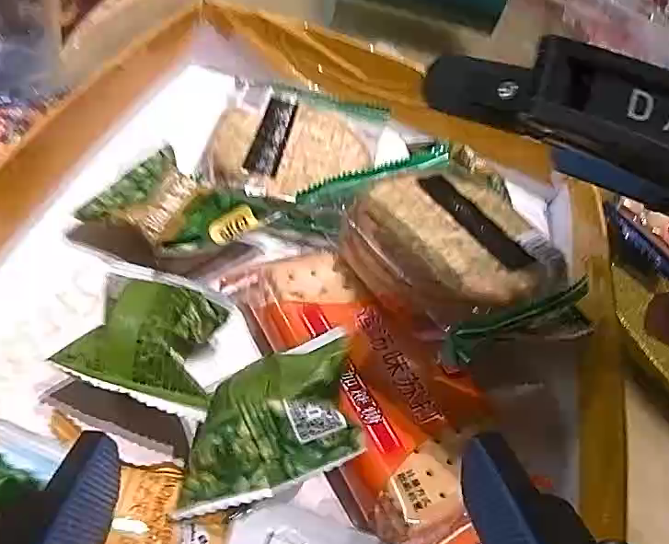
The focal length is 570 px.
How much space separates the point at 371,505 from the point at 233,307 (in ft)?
0.281

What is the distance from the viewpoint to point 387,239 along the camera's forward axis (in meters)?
0.190

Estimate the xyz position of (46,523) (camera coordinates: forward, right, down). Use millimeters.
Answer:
(76, -46, 40)

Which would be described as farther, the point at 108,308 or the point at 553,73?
the point at 108,308

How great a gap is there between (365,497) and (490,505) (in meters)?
0.061

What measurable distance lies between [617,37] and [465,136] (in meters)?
0.439

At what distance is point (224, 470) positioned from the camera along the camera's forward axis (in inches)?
5.05

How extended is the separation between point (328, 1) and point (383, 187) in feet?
1.187

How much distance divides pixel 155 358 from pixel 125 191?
0.076 meters

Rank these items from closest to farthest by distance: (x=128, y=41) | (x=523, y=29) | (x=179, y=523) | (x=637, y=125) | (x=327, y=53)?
(x=637, y=125)
(x=179, y=523)
(x=327, y=53)
(x=128, y=41)
(x=523, y=29)

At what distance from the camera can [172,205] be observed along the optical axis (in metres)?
0.187

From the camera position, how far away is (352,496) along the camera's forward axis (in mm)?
158

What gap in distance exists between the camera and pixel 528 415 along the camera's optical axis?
0.644 ft

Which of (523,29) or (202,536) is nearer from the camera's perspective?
(202,536)

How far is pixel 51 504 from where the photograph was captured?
0.080 meters

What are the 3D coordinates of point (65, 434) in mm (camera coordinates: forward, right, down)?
(153, -81, 49)

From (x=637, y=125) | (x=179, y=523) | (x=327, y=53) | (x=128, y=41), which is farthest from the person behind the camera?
(x=128, y=41)

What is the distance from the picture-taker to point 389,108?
11.73 inches

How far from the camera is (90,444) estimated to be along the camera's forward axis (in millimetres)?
98

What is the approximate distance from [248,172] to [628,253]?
0.245 meters

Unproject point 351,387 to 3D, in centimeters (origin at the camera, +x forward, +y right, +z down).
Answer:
(16.8, 0.5, 3.5)

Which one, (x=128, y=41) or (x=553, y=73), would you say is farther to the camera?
(x=128, y=41)

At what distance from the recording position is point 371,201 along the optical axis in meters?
0.202
